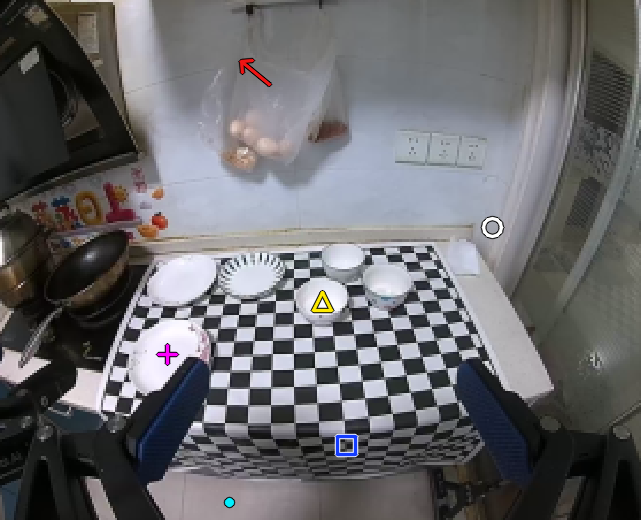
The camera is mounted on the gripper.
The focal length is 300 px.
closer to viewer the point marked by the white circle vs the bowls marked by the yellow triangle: bowls marked by the yellow triangle
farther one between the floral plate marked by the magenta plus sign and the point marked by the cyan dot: point marked by the cyan dot
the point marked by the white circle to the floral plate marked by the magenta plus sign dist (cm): 98.2
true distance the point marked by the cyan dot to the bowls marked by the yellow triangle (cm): 97.9
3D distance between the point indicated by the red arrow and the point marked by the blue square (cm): 81.9
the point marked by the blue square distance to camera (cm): 47.9
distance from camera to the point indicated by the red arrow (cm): 52.6
